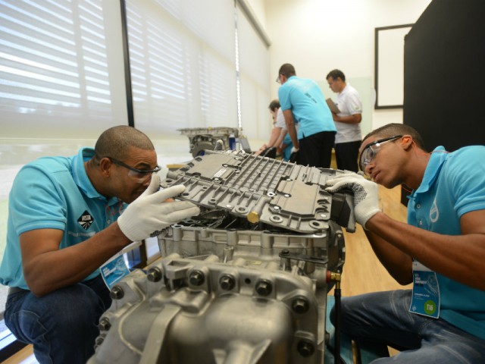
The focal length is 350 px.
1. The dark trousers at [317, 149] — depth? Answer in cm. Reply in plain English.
The z-distance from the camera to the dark trousers at [317, 149] is 254.9 centimetres.
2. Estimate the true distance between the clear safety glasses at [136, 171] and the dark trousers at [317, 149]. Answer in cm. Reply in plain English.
Between the clear safety glasses at [136, 171] and the dark trousers at [317, 149], the distance is 175.9 centimetres.
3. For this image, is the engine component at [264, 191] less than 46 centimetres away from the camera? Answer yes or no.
no
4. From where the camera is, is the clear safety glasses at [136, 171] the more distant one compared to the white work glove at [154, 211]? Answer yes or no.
yes
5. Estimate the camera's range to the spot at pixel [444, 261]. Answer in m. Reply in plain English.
The distance between the lens and the spot at pixel [444, 261] is 0.761 metres.
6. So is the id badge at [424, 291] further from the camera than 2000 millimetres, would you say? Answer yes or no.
no
